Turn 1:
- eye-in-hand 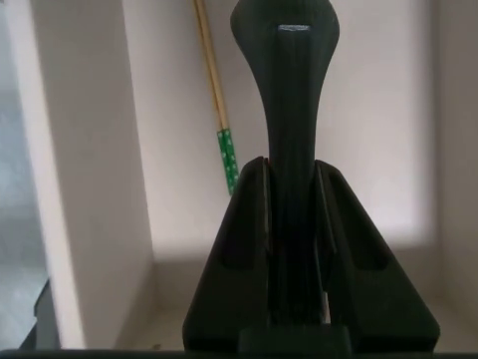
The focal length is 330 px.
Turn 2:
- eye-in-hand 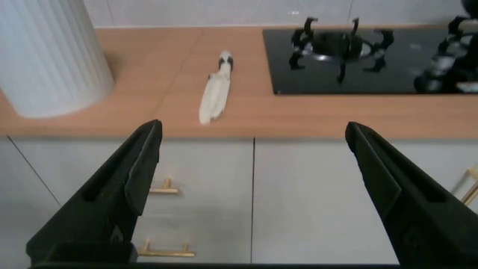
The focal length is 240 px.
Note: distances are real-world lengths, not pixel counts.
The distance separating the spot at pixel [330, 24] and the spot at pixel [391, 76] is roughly 428 mm.
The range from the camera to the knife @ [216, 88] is 405 mm.
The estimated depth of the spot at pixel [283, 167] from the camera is 438 mm.
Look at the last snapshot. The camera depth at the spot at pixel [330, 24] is 807 mm.
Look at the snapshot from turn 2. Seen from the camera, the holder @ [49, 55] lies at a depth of 341 mm.
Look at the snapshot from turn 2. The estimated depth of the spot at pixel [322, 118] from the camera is 369 mm.
